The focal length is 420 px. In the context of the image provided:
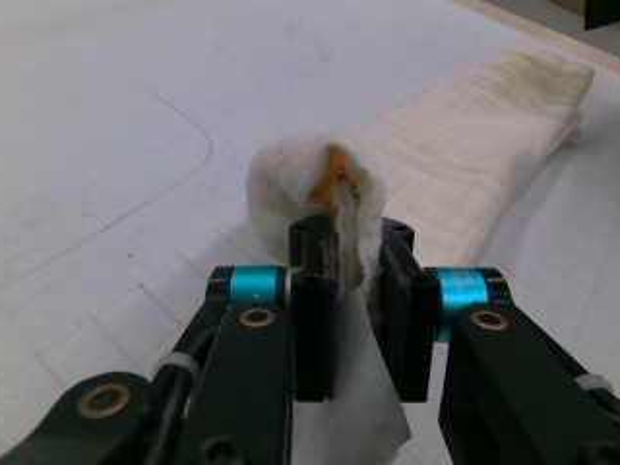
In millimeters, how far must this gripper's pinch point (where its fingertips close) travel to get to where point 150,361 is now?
79

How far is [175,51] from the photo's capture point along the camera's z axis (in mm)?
276

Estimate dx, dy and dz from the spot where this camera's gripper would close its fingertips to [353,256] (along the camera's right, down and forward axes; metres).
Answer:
(0.002, -0.002, -0.010)

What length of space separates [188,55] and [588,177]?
10.34 inches

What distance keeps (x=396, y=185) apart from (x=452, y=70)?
17.6 centimetres

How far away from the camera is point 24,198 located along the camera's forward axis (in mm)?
179

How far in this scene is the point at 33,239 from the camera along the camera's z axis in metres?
0.17

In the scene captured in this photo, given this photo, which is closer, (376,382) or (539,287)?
(376,382)

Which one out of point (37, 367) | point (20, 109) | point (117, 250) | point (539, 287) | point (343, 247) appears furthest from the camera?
point (20, 109)

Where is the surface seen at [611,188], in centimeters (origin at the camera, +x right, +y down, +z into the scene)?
(18.1, -2.6, 25.2)

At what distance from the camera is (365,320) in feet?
0.29

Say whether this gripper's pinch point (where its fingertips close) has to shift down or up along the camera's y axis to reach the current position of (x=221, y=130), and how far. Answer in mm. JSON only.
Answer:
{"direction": "up", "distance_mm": 63}

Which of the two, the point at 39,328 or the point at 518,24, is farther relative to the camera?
the point at 518,24

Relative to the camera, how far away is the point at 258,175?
14.1 cm

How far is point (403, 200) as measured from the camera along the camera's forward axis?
18.7 cm

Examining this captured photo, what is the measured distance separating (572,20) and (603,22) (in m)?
2.88

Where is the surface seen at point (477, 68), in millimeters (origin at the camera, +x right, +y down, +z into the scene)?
(108, -106, 271)

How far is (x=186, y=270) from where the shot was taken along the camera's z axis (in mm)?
169

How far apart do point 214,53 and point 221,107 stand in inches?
2.50

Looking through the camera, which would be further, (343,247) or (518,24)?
(518,24)

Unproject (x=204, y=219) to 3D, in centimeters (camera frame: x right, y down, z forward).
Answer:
(-4.7, -0.6, 18.7)

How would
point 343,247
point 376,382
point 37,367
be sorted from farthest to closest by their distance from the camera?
point 37,367, point 343,247, point 376,382

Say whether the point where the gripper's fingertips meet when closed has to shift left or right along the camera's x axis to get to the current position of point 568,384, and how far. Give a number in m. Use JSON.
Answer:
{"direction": "right", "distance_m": 0.026}

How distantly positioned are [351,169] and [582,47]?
43.9 centimetres

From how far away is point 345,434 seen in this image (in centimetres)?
8.2

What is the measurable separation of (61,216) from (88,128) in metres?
0.06

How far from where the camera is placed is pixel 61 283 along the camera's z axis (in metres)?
0.16
